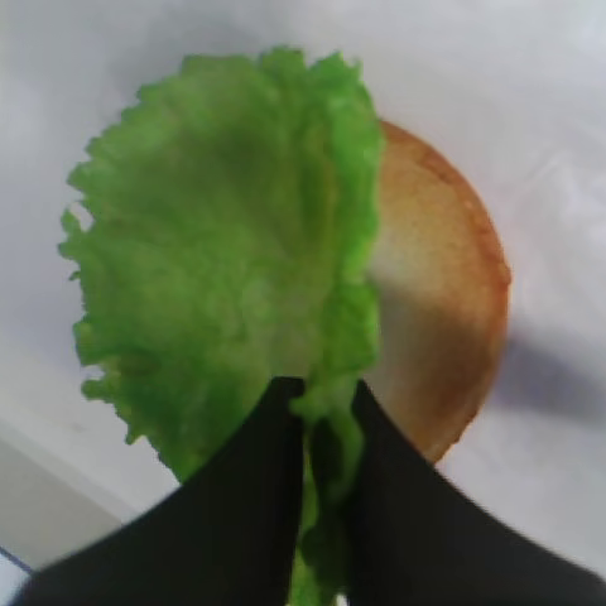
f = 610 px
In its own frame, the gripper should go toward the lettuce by 20 mm to the left and 39 mm up.
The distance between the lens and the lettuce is 131 mm.
